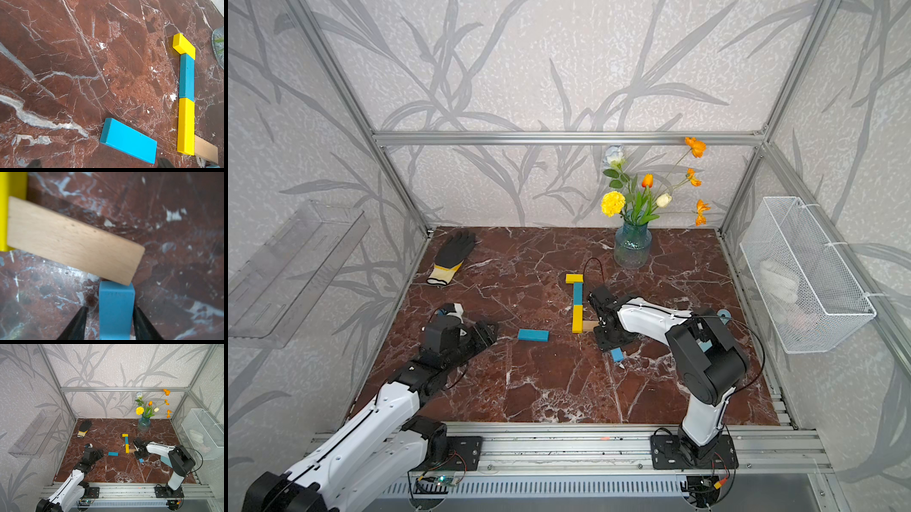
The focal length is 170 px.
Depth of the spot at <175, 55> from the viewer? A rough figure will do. 355 millimeters or so.
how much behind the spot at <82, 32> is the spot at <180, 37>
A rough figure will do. Depth difference is 133 millimeters.
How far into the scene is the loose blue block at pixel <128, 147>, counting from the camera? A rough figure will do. Approximately 216 millimeters.
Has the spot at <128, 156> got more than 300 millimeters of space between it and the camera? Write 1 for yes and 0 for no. 0
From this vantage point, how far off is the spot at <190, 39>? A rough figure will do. The camera is 410 millimeters from the spot at <190, 39>.
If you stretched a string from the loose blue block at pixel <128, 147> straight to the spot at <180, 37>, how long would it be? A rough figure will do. About 245 millimeters.
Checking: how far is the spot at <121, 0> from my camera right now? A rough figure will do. Estimated at 277 millimeters.
